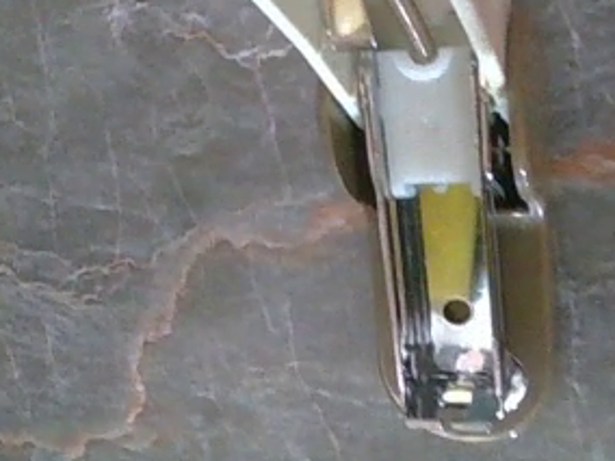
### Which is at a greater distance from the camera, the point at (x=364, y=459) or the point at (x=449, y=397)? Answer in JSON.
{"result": "point at (x=364, y=459)"}

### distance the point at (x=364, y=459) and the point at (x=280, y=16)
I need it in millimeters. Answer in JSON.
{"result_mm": 87}

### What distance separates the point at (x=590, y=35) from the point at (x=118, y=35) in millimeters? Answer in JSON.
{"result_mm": 79}

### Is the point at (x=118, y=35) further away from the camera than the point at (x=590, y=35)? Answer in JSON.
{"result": true}

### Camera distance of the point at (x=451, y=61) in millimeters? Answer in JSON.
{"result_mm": 104}

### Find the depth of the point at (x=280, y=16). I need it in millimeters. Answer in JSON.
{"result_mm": 90}

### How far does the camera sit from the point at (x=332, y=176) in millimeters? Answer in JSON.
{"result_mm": 139}

